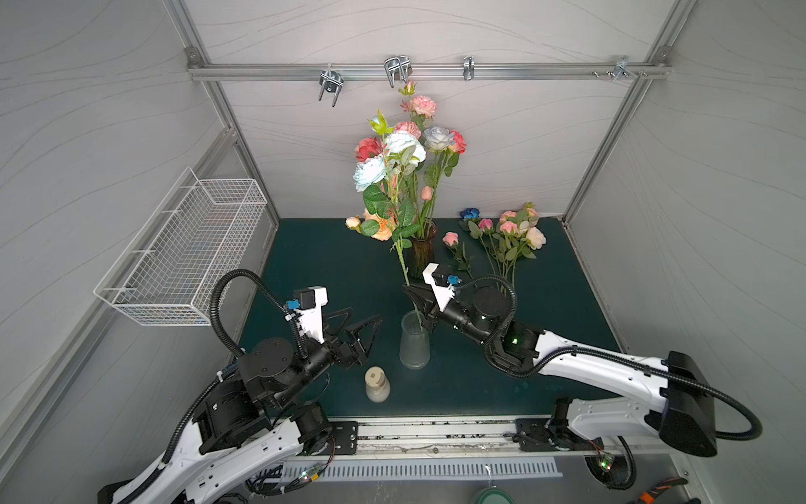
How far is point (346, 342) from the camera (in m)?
0.51
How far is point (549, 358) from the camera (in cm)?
50.0
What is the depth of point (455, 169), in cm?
96.1
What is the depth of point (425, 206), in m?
0.93
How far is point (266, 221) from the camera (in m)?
1.25
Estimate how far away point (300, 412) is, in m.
0.66
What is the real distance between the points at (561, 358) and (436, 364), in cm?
43.6
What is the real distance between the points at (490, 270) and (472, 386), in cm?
40.2
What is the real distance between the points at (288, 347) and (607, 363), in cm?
47.9
